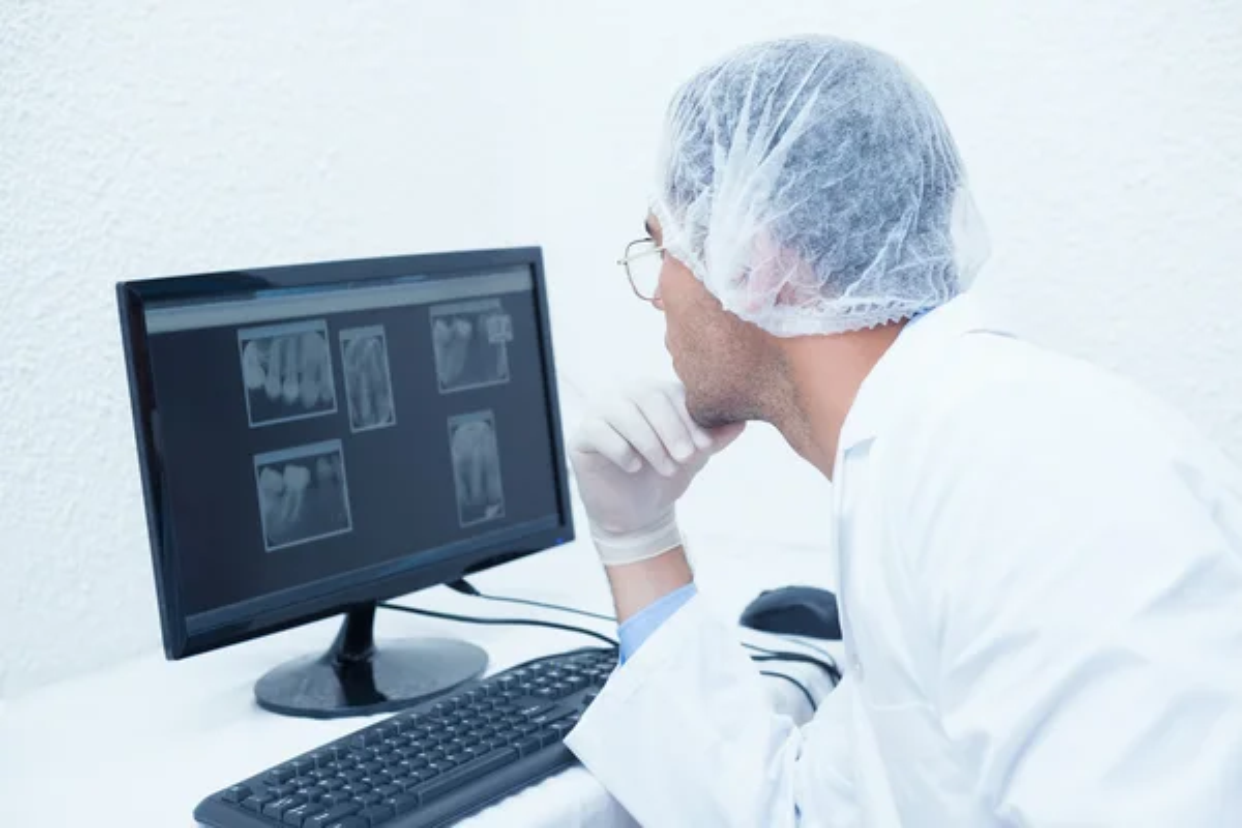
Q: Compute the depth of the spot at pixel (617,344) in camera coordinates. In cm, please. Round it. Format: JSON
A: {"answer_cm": 213}
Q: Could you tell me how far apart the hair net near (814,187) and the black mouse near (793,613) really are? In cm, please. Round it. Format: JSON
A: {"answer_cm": 48}
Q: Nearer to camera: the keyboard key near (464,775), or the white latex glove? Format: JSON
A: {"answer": "keyboard key"}
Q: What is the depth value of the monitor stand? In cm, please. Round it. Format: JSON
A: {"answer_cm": 163}
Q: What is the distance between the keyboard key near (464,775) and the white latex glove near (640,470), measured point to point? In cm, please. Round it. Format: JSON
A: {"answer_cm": 35}
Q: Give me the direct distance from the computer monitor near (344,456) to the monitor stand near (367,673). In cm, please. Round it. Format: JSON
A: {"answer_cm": 19}
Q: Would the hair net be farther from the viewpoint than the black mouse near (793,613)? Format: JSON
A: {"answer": false}
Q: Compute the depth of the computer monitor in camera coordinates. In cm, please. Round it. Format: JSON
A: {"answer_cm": 161}
